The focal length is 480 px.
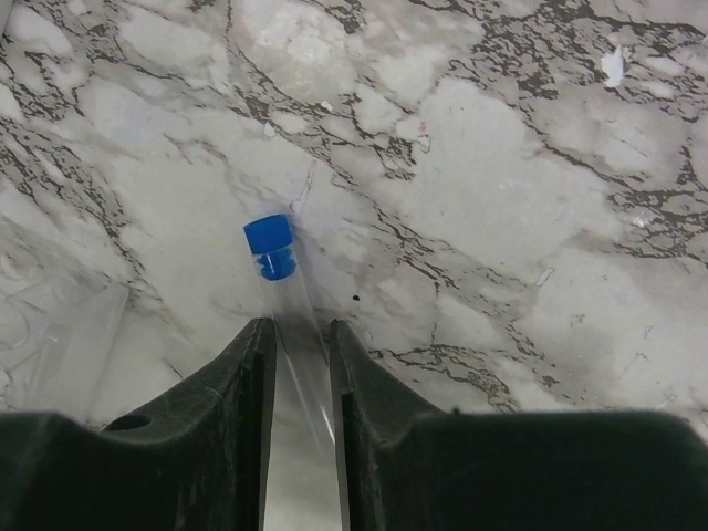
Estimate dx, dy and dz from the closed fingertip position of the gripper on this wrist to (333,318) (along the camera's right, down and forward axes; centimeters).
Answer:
(1.0, -0.3, 0.2)

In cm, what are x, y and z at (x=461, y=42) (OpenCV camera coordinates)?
(2.8, -5.8, 12.7)

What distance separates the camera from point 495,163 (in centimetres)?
13.5

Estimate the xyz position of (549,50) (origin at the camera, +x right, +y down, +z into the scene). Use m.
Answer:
(0.050, -0.055, 0.127)

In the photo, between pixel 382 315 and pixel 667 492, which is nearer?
pixel 667 492

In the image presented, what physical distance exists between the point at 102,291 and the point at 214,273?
3.9 centimetres

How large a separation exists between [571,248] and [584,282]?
0.011m

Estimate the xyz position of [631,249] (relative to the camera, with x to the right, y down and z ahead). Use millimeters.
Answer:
(78, -4, 140)

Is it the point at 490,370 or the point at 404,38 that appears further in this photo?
the point at 490,370

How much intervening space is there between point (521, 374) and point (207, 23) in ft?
0.453

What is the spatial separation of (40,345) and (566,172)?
6.97 inches

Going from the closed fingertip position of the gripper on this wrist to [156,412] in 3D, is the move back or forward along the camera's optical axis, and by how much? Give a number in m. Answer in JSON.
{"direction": "back", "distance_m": 0.072}

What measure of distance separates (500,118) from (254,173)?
0.228 feet

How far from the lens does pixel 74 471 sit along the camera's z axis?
0.035 metres

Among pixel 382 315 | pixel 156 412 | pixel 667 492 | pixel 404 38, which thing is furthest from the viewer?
pixel 382 315

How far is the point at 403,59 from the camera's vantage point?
0.129 m

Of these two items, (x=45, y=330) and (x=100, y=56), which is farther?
(x=45, y=330)

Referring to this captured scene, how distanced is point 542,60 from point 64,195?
0.143 meters

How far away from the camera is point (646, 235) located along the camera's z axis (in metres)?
0.139

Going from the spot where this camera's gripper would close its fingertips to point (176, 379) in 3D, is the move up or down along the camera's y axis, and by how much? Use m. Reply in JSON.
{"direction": "down", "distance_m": 0.019}

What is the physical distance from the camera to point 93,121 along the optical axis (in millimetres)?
137

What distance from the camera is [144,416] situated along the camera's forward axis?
0.073 m

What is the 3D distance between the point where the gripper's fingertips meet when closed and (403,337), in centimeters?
3.2

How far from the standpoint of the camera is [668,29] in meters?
0.124

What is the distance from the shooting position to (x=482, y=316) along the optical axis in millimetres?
148

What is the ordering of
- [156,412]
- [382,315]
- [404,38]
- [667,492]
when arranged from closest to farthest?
[667,492]
[156,412]
[404,38]
[382,315]

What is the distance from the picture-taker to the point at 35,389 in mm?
164
